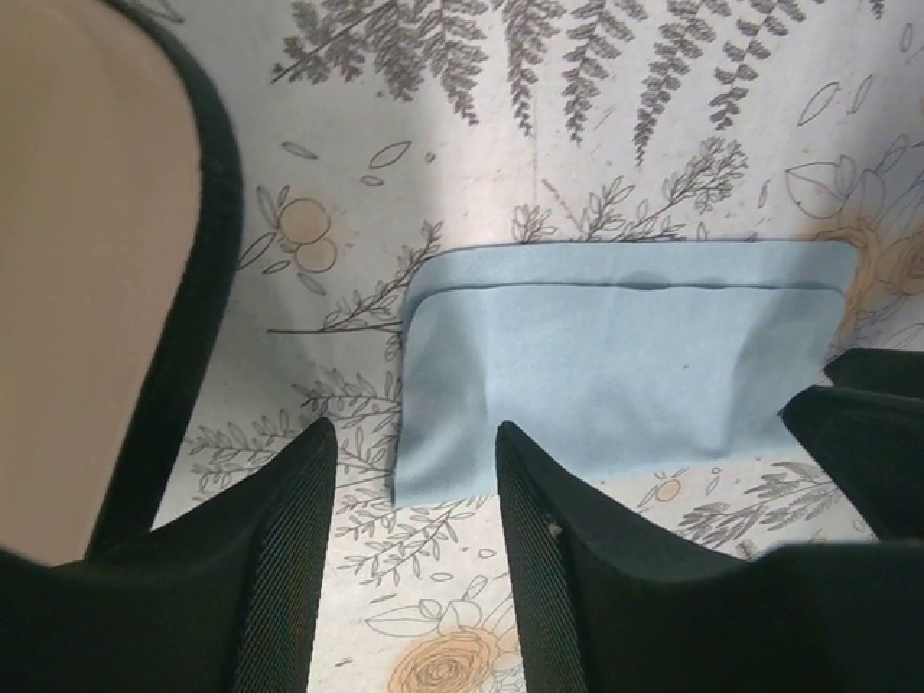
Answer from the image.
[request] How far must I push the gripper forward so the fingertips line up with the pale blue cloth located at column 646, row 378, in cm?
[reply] 2.7 centimetres from the fingertips.
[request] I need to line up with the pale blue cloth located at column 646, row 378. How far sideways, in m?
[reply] It comes to 0.065 metres right.
